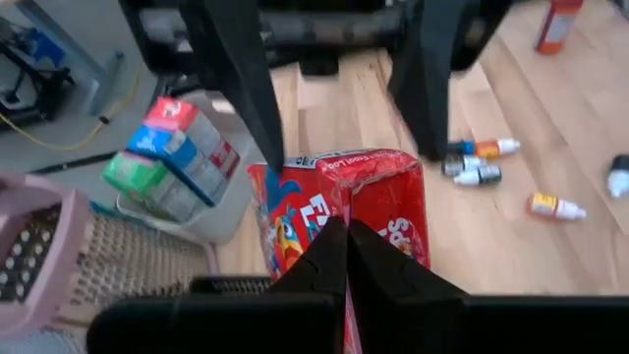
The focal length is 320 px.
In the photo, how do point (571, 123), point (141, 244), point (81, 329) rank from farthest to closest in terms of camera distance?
1. point (571, 123)
2. point (141, 244)
3. point (81, 329)

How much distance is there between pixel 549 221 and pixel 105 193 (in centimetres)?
208.0

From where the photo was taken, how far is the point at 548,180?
34.8cm

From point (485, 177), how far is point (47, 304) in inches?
16.01

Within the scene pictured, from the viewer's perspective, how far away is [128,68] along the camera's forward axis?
8.188 feet

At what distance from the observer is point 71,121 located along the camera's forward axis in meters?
2.299

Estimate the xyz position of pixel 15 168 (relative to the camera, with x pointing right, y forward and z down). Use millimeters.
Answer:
(-2086, 2176, -79)

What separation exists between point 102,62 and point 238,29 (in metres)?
3.198

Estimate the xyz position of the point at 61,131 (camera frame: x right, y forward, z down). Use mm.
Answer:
(-1847, 2272, -352)

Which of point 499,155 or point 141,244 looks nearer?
point 141,244

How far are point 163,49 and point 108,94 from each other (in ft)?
8.953

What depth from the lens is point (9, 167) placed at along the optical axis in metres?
2.193

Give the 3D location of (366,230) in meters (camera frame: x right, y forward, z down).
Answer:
(0.014, 0.093, 0.015)

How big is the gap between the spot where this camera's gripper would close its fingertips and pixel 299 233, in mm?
25

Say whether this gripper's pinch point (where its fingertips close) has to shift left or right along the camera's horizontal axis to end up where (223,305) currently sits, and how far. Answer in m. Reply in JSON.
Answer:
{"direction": "left", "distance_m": 0.020}

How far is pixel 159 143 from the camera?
0.353 meters

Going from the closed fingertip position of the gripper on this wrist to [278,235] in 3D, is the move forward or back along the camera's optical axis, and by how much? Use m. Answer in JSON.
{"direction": "forward", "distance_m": 0.034}

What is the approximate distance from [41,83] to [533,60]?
10.181ft

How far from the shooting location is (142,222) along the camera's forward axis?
325mm

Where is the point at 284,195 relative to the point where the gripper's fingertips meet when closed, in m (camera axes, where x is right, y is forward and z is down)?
(-0.024, 0.022, -0.013)

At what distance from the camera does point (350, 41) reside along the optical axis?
165 millimetres

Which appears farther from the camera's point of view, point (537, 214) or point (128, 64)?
point (128, 64)

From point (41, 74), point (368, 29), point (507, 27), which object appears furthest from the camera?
point (41, 74)

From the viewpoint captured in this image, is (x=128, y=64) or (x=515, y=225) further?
(x=128, y=64)

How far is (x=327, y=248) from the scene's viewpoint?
8.0cm

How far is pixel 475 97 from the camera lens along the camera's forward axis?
43.2cm

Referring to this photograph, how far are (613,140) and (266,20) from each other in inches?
16.14
